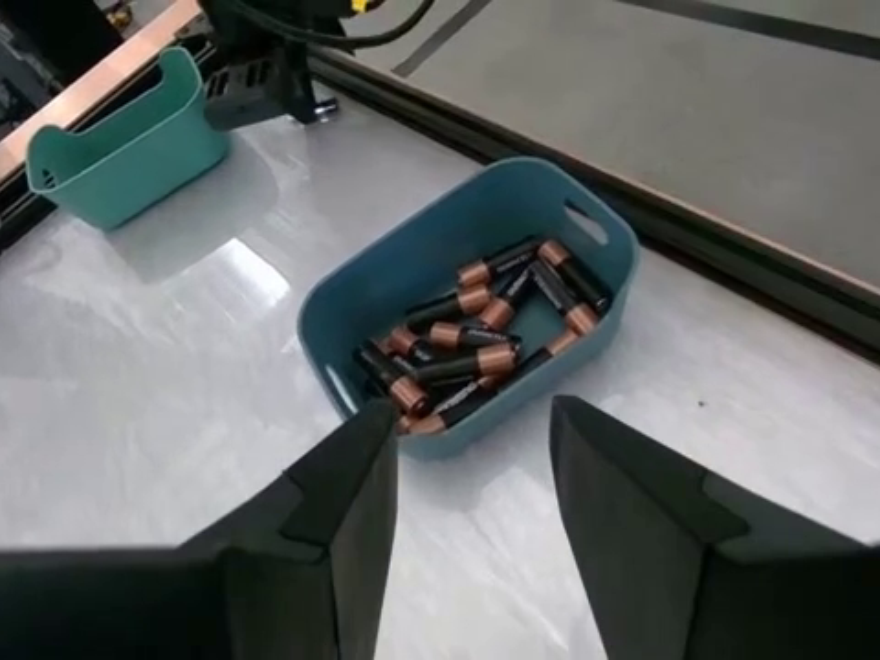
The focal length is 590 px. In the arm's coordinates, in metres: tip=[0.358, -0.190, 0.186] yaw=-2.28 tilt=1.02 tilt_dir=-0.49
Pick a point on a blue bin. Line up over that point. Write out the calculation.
Blue bin: at (514, 202)
Going straight down, the gripper lands at: (584, 608)
Error right in the image ~ -0.003 m
Error up in the image ~ 0.197 m
Image right, in the arm's axes = (cos(yaw), sin(yaw)) = (cos(-2.28), sin(-2.28)) = (-0.651, -0.759)
Image up, in the arm's axes = (-sin(yaw), cos(yaw)) = (0.759, -0.651)
Move = error right * image right + error up * image up = -0.003 * (-0.651, -0.759) + 0.197 * (0.759, -0.651) = (0.151, -0.126) m
New position = tip + move = (0.358, -0.190) + (0.151, -0.126) = (0.509, -0.316) m
Length of the move = sqrt(0.151**2 + (-0.126)**2) = 0.197 m
Lined up before moving (within 0.02 m)? 0.197 >= 0.02, so no
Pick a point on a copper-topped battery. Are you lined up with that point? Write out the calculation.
Copper-topped battery: at (514, 257)
Going straight down, the gripper lands at: (584, 608)
Error right in the image ~ -0.010 m
Error up in the image ~ 0.177 m
Image right, in the arm's axes = (cos(yaw), sin(yaw)) = (cos(-2.28), sin(-2.28)) = (-0.651, -0.759)
Image up, in the arm's axes = (-sin(yaw), cos(yaw)) = (0.759, -0.651)
Move = error right * image right + error up * image up = -0.010 * (-0.651, -0.759) + 0.177 * (0.759, -0.651) = (0.141, -0.108) m
New position = tip + move = (0.358, -0.190) + (0.141, -0.108) = (0.499, -0.298) m
Length of the move = sqrt(0.141**2 + (-0.108)**2) = 0.178 m
Lined up (within 0.02 m)? 0.178 >= 0.02, so no
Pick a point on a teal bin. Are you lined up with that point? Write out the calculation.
Teal bin: at (105, 171)
Going straight down, the gripper lands at: (584, 608)
Error right in the image ~ -0.297 m
Error up in the image ~ 0.301 m
Image right, in the arm's axes = (cos(yaw), sin(yaw)) = (cos(-2.28), sin(-2.28)) = (-0.651, -0.759)
Image up, in the arm's axes = (-sin(yaw), cos(yaw)) = (0.759, -0.651)
Move = error right * image right + error up * image up = -0.297 * (-0.651, -0.759) + 0.301 * (0.759, -0.651) = (0.422, 0.029) m
New position = tip + move = (0.358, -0.190) + (0.422, 0.029) = (0.780, -0.161) m
Length of the move = sqrt(0.422**2 + 0.029**2) = 0.423 m
Lined up (within 0.02 m)? 0.423 >= 0.02, so no
